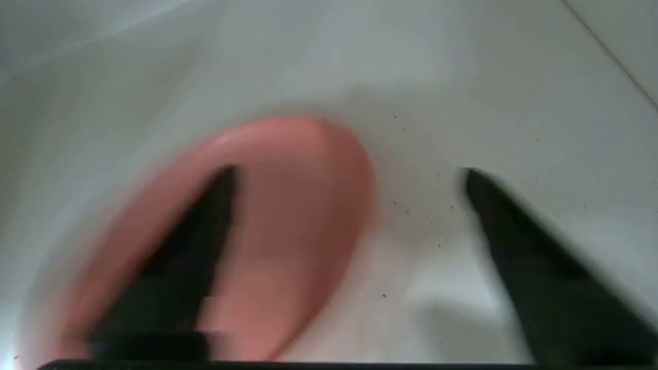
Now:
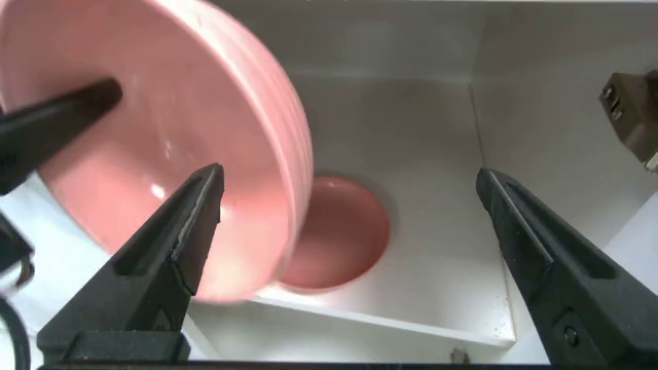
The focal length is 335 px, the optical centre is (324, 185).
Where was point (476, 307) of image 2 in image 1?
out of view
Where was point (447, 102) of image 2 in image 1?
out of view
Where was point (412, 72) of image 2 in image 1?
out of view
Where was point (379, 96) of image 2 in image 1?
out of view
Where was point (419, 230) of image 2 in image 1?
[438, 175]
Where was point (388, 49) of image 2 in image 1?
out of view
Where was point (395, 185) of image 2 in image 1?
[364, 99]
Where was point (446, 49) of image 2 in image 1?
out of view
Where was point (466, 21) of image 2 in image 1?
out of view
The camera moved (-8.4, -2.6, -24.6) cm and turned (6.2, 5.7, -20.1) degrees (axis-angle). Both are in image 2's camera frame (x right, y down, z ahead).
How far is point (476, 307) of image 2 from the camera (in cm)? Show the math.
Match in image 1: out of view, so can't triangulate
Estimated depth ≈ 34.8 cm
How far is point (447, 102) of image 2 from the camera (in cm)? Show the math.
Match in image 1: out of view, so can't triangulate
Estimated depth ≈ 64.1 cm
